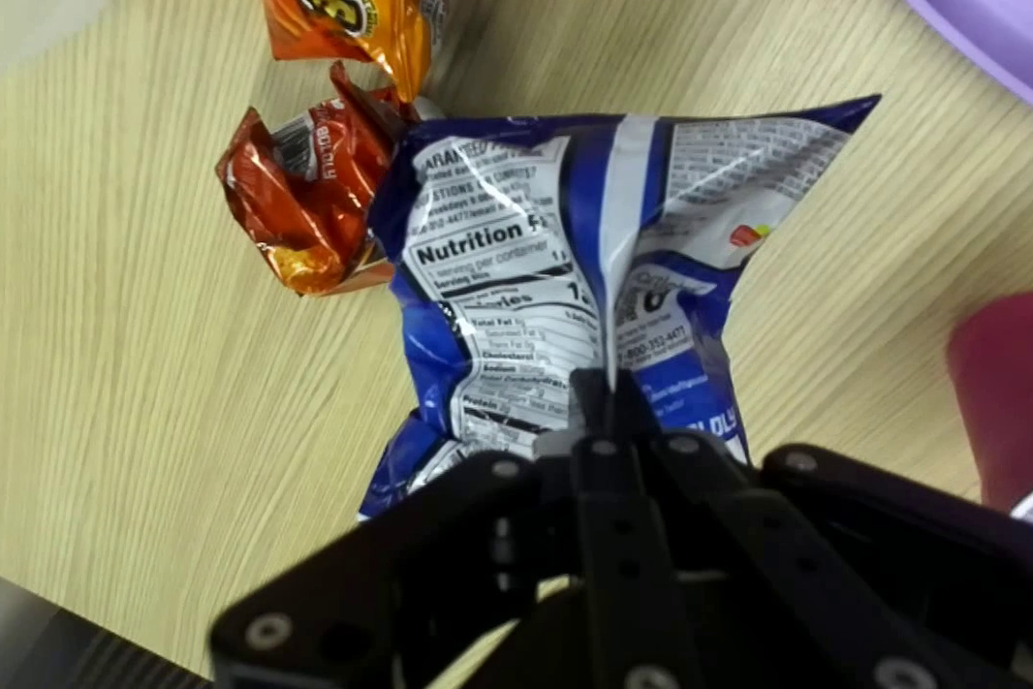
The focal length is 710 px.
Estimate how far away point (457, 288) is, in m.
0.17
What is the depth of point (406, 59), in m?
0.25
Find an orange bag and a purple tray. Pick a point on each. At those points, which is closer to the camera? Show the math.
Orange bag: at (298, 172), depth ≈ 29.6 cm
Purple tray: at (1022, 37), depth ≈ 24.4 cm
Compare the depths: 24.4 < 29.6
Answer: purple tray
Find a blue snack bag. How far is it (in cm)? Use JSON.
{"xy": [570, 229], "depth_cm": 15.1}
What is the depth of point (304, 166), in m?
0.30
